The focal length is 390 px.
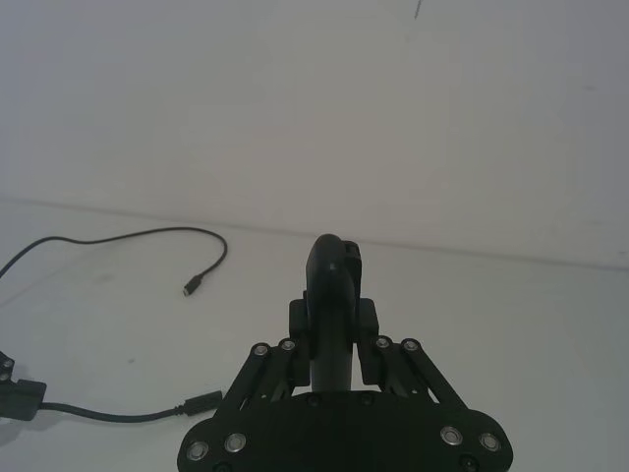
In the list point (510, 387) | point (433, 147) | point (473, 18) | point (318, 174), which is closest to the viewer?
point (510, 387)

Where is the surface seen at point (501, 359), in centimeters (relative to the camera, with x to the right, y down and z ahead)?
(18.2, 12.1, 37.7)

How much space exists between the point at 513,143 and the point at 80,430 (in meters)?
0.571

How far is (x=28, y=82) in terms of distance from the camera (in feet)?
2.007

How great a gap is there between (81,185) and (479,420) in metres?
0.763

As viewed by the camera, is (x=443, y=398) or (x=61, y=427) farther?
(x=61, y=427)

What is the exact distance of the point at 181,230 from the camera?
0.612 m

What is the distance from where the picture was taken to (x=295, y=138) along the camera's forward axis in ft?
1.879

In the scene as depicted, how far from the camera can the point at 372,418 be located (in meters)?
0.109

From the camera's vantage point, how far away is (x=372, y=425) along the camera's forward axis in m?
0.106

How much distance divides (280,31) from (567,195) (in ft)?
1.485

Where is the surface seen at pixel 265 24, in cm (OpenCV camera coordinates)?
(-6.7, -28.0, 50.7)

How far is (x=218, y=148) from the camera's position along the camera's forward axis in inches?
23.74

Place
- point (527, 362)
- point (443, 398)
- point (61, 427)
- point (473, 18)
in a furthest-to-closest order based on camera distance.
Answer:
point (473, 18) > point (527, 362) > point (61, 427) > point (443, 398)

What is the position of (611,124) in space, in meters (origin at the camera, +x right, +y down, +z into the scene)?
(0.375, -0.142, 0.485)

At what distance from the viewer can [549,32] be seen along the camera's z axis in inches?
17.86

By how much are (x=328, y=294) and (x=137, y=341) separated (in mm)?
309

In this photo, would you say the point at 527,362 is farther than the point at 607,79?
No

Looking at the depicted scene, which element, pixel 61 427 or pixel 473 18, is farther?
pixel 473 18

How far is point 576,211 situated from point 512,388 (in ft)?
1.068

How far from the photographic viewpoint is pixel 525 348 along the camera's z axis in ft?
1.291

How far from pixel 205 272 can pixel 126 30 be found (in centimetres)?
36.7

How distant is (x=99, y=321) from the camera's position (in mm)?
411
